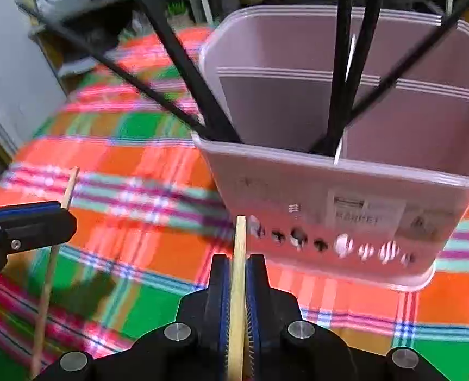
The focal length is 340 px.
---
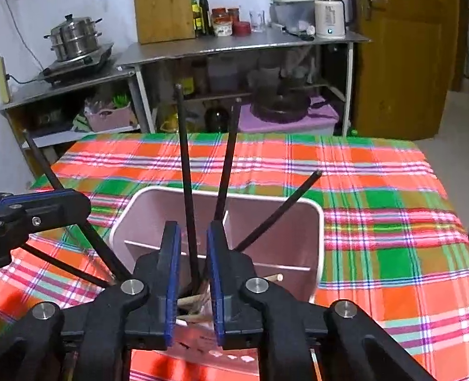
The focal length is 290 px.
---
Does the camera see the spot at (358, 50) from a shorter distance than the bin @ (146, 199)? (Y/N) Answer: N
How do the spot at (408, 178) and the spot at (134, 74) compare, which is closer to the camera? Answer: The spot at (408, 178)
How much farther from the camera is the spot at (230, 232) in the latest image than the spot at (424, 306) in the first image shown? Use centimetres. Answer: 5.3 centimeters
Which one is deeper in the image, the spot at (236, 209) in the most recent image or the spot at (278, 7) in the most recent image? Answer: The spot at (278, 7) in the most recent image
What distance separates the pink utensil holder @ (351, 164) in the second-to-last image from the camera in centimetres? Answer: 13.5 centimeters
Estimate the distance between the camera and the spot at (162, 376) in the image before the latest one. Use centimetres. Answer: 6.6 centimeters
